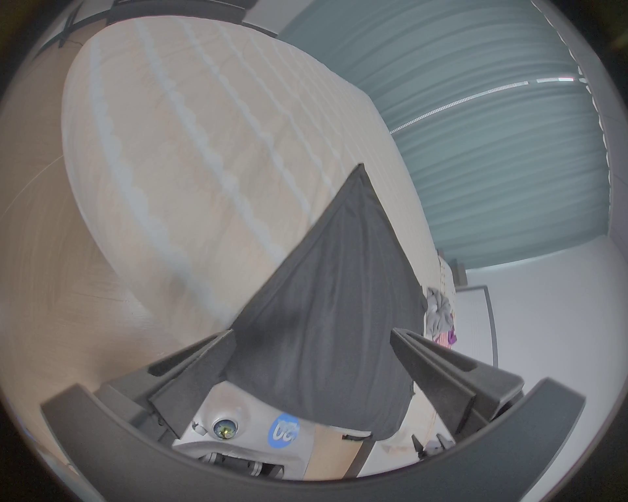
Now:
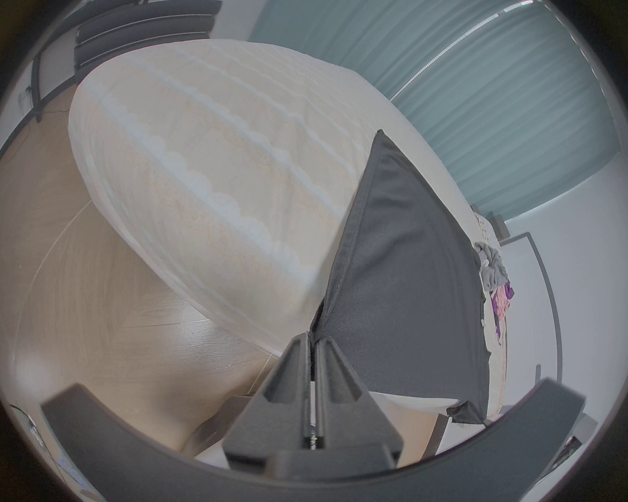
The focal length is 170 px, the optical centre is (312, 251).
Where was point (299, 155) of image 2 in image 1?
[250, 183]
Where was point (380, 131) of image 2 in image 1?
[361, 165]
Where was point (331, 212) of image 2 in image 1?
[263, 250]
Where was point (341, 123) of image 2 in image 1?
[318, 150]
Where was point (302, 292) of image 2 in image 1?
[211, 323]
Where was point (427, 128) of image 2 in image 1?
[417, 168]
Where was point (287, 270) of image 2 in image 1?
[200, 302]
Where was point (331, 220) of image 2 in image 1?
[260, 259]
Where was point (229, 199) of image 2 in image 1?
[161, 224]
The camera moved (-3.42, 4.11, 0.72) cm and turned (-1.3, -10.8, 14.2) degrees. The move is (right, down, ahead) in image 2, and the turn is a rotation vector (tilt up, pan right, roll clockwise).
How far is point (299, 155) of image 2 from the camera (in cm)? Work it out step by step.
Match in image 1: (250, 183)
Lens distortion: too large to triangulate
Estimated depth ≈ 16.3 cm
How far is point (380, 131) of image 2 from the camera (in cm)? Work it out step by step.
Match in image 1: (361, 165)
Lens distortion: too large to triangulate
Estimated depth ≈ 31.9 cm
